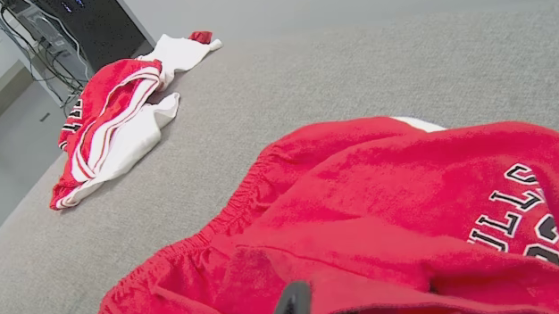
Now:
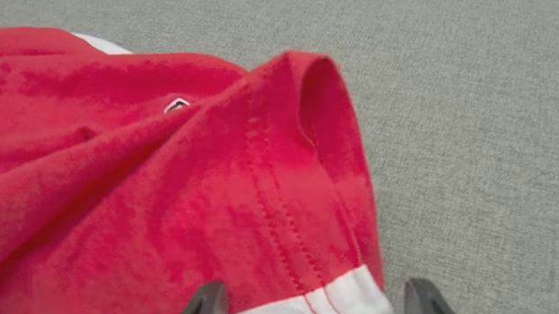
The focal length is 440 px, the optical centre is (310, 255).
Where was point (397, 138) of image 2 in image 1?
out of view
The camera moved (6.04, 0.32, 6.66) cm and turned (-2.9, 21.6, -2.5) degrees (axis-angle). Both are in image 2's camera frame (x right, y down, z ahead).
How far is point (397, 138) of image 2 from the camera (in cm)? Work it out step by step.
In image 1: out of view, so can't triangulate
Depth by eye ≈ 18.2 cm
